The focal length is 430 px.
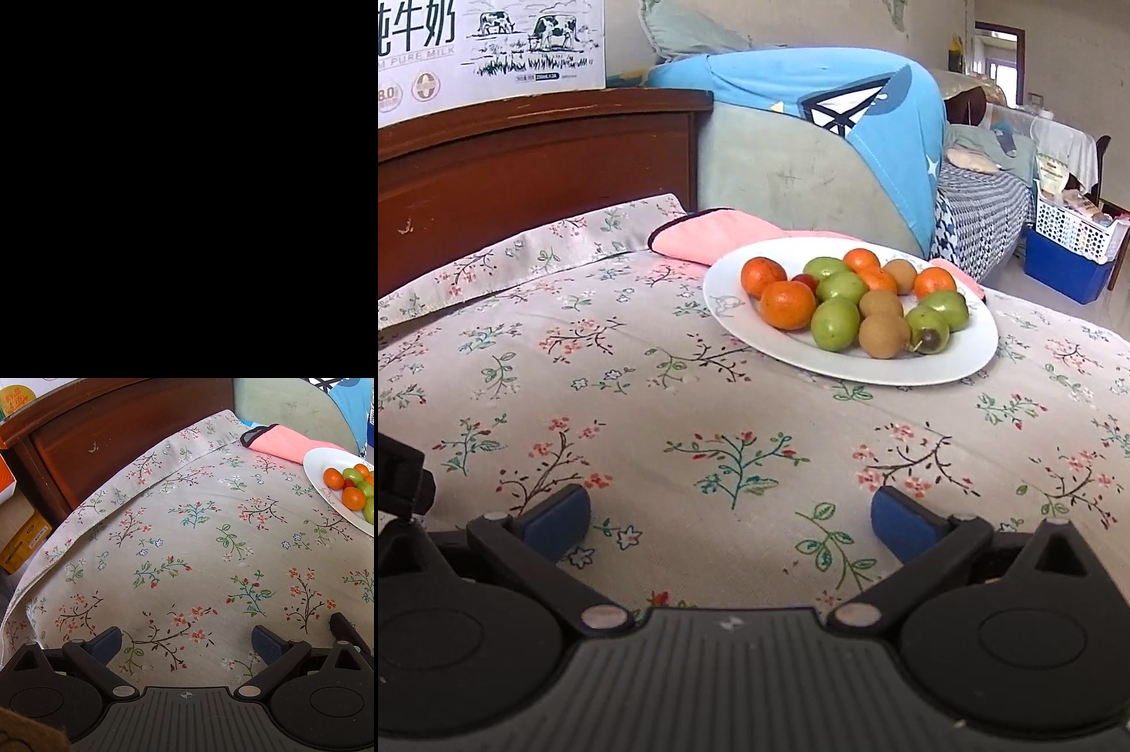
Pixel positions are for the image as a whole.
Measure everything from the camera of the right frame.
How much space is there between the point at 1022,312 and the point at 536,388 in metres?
0.390

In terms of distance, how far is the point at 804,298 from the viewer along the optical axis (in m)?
0.241

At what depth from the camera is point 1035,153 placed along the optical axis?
1.267 m

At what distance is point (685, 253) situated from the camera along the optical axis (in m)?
0.360

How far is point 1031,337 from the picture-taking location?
0.959ft

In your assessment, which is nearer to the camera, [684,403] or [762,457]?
[762,457]

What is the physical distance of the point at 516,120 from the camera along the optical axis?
29.9 centimetres

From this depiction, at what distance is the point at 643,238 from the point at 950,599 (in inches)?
17.66

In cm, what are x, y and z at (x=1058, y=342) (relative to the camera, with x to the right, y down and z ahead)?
(25.2, -2.9, 29.1)

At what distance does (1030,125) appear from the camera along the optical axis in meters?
1.639

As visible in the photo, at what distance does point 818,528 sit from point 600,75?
528 millimetres

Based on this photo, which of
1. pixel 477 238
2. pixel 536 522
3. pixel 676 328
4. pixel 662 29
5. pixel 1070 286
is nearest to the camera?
pixel 536 522

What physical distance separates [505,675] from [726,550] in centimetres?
10.3

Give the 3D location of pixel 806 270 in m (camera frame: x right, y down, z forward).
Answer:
(0.037, -0.072, 0.291)

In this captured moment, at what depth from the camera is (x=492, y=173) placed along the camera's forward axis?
1.032 feet

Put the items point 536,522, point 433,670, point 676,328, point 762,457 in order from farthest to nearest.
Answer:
point 676,328, point 762,457, point 536,522, point 433,670

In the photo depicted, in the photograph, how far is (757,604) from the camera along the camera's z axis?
0.395 feet

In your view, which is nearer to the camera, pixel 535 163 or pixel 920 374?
pixel 920 374

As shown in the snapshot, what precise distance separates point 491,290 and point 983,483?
38.0 cm

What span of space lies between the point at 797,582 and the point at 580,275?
320 mm

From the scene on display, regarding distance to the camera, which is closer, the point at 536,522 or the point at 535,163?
the point at 536,522

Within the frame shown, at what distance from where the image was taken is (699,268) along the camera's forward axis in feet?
1.186

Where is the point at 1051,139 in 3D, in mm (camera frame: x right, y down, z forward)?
(1572, -1245, 1599)
